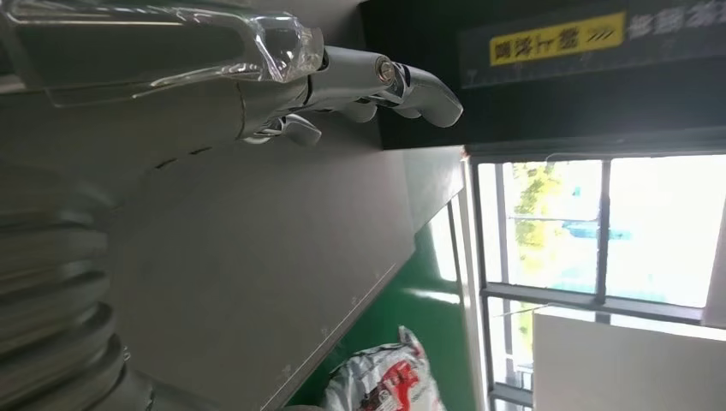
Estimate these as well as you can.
**What is the depth value of the point at x=705, y=29 in centimeters?**
about 22.3 cm

**The point at x=476, y=127 — depth in centimeters?**
about 32.7 cm

**How far would I have to move to get from the point at x=705, y=29 to the point at x=382, y=27 in a straight line in centimeters?**
about 23.6 cm

**Camera-to-point at x=641, y=43 range in centimeters?**
about 24.2 cm

**Along the viewing direction, how far away is the point at x=598, y=56 in centimeters?**
about 25.8 cm

**How much farther into the scene does the point at x=382, y=27 lie than the point at x=564, y=53 in centimeters?**
about 7.9 cm

**Compute the depth of the point at x=532, y=86 in camera coordinates. Measure in centimeters.**
about 28.9 cm

